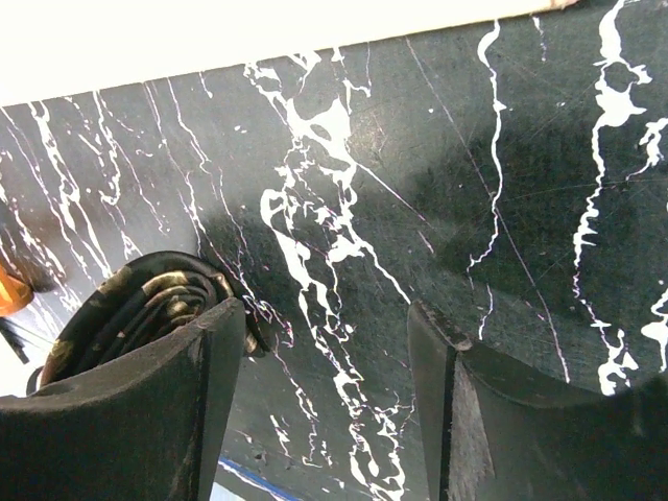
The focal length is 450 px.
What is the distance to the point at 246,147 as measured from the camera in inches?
7.56

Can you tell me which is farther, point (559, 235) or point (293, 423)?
point (293, 423)

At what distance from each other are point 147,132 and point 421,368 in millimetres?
180

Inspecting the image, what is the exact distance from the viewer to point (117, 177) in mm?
267

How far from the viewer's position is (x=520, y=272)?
0.486 ft

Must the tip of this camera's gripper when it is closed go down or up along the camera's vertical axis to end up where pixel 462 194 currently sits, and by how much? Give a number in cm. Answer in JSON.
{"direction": "up", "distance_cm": 3.7}

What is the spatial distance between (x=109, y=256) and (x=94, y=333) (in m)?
0.097

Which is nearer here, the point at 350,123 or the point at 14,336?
the point at 350,123

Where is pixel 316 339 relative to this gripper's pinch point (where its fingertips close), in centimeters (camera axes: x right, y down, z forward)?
(-0.5, 2.7, 8.6)

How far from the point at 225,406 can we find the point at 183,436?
0.115ft

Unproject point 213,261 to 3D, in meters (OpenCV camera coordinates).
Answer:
(-0.067, 0.006, 0.253)

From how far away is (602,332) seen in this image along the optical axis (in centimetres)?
14.2

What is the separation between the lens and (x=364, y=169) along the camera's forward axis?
0.163 metres

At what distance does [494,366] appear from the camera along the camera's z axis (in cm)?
8.6

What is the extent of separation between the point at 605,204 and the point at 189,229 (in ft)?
0.657

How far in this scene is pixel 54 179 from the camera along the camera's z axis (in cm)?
31.6

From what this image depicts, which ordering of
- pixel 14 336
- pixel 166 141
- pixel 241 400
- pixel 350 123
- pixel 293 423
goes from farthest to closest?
pixel 14 336 → pixel 241 400 → pixel 293 423 → pixel 166 141 → pixel 350 123

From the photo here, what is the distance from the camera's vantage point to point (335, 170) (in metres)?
0.171

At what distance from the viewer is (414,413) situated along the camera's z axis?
220 millimetres

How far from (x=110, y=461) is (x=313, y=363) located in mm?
187

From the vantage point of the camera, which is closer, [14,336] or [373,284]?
[373,284]

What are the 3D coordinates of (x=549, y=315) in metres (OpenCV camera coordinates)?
(0.073, 0.022, 0.150)

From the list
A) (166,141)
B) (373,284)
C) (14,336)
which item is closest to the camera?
(373,284)

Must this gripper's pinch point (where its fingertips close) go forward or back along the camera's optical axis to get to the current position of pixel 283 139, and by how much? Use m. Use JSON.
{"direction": "forward", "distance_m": 0.029}

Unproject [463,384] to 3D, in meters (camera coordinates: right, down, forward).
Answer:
(0.024, 0.025, 0.082)

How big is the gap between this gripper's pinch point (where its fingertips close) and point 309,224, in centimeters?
5.5

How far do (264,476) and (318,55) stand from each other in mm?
356
